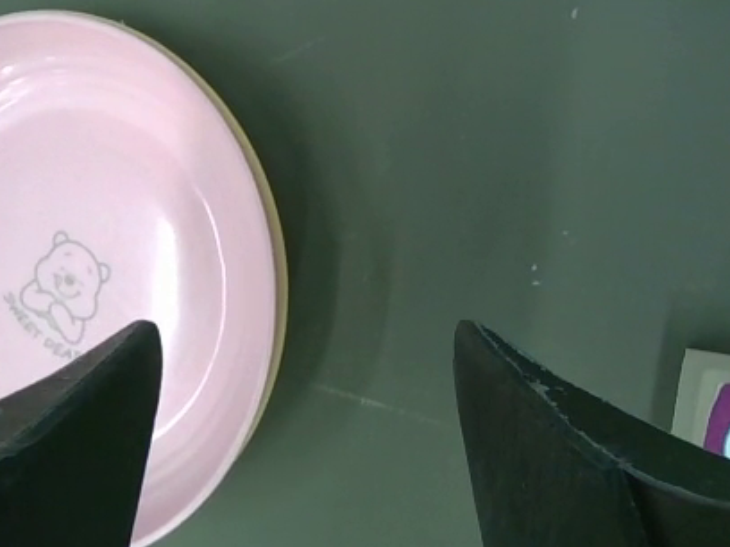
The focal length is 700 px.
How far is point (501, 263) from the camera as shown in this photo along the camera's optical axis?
0.783ft

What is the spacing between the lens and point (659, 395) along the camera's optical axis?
23.1 cm

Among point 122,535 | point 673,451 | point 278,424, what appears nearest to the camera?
point 673,451

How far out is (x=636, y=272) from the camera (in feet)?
0.751

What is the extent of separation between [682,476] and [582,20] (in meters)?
0.185

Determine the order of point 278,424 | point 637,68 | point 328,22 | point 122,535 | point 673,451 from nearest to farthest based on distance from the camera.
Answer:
point 673,451
point 122,535
point 637,68
point 328,22
point 278,424

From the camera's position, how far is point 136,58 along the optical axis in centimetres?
23.5

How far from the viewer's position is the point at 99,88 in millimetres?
251

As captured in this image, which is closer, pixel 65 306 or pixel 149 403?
pixel 149 403

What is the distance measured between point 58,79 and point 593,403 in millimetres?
229

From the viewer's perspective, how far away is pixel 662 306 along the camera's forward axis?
0.748 feet

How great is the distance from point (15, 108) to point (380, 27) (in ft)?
0.467

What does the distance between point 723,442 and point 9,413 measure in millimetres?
180

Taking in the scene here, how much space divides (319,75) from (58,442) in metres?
0.185

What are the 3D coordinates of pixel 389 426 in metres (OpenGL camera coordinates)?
(0.008, -0.054, -0.254)

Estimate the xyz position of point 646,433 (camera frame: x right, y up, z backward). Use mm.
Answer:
(36, -20, -92)

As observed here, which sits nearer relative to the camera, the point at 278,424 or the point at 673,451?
the point at 673,451

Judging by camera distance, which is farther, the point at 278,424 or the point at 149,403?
the point at 278,424

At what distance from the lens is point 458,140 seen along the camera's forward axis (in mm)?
238

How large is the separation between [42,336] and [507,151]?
0.191m

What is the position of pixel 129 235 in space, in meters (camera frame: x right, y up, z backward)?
(-0.089, 0.015, -0.260)

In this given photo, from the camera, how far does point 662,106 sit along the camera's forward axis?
22.2 centimetres

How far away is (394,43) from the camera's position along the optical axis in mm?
239
